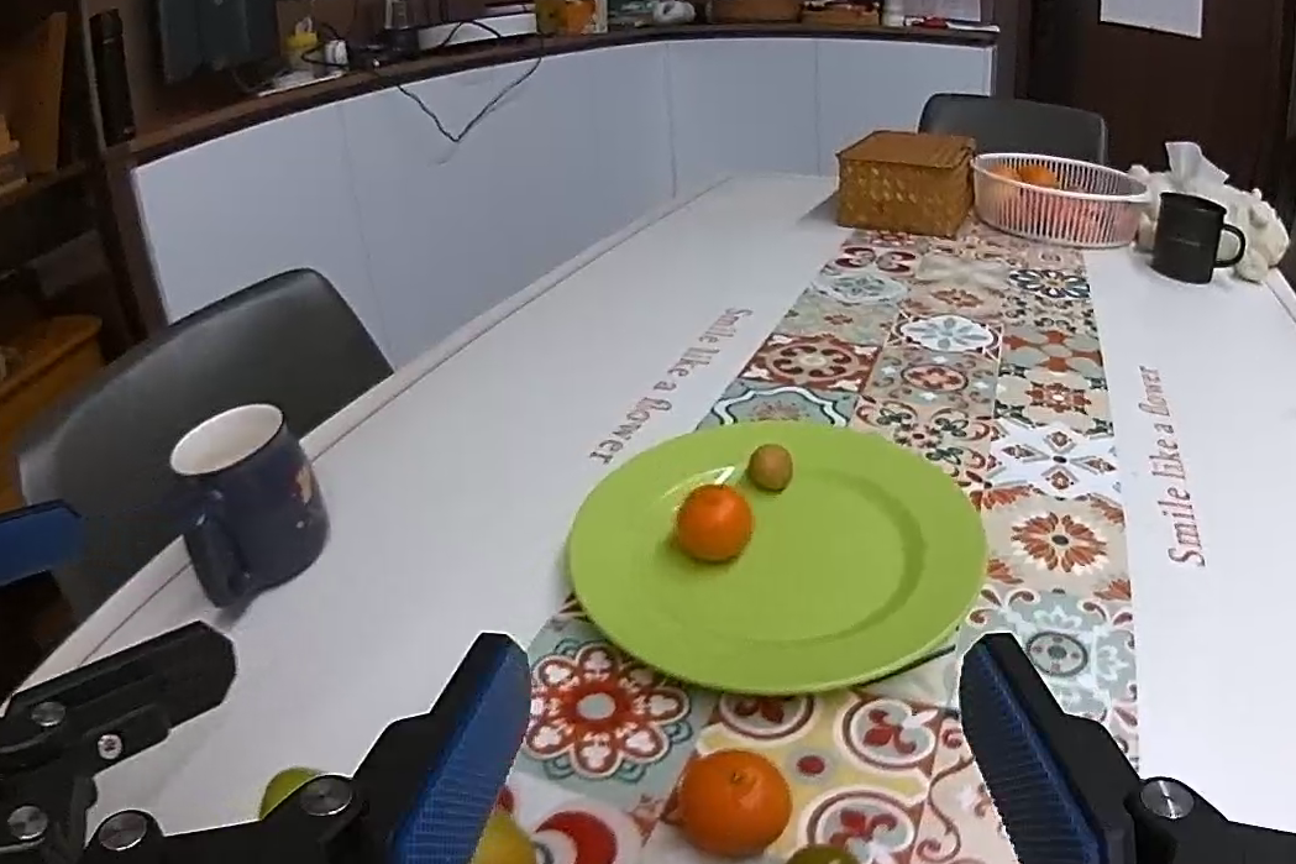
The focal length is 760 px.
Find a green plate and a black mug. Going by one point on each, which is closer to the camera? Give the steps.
Green plate: pixel (858, 575), depth: about 39.3 cm
Black mug: pixel (1195, 236), depth: about 78.2 cm
Depths: 39.3 < 78.2
Closer: green plate
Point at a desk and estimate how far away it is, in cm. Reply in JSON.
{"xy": [1289, 575], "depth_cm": 37.4}
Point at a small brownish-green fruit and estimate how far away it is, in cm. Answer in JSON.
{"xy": [770, 467], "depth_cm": 44.8}
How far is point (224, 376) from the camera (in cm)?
52.6
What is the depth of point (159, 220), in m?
0.765
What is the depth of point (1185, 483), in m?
0.459
